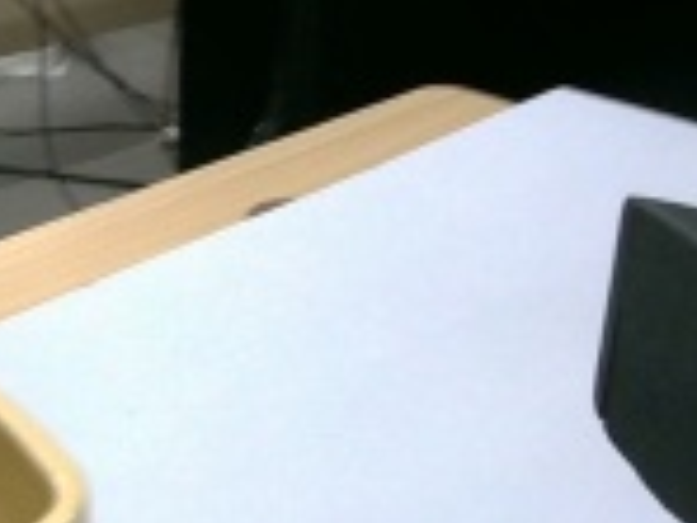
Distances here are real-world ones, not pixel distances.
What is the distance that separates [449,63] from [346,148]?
2.696ft

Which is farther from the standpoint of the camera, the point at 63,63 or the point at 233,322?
the point at 63,63

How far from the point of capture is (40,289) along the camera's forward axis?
18.80 inches

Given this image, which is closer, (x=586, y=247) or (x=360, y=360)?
(x=360, y=360)

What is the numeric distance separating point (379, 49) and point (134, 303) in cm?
111.4

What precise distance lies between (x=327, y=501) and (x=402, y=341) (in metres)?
0.104

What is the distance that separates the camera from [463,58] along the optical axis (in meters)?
1.427

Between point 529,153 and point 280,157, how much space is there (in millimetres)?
145

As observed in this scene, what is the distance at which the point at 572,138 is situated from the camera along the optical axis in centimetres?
64.7

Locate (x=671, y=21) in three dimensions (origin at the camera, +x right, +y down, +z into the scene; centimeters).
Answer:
(35.4, -27.3, 122.7)

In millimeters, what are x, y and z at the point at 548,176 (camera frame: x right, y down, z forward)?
(107, -48, 596)

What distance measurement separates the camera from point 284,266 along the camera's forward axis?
488 millimetres

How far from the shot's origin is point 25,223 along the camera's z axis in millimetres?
1765

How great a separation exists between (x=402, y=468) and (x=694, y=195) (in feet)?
0.944

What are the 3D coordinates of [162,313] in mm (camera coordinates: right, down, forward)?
(-81, 23, 444)

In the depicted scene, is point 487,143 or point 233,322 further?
point 487,143

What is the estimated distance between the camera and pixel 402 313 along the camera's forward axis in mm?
462

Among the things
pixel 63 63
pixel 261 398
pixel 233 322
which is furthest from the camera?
pixel 63 63

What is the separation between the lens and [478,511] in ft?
1.184

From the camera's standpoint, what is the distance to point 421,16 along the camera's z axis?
1436 mm

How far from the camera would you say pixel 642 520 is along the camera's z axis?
366mm

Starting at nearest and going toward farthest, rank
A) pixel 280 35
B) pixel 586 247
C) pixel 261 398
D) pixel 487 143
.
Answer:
pixel 261 398 → pixel 586 247 → pixel 487 143 → pixel 280 35

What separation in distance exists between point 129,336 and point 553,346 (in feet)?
0.576
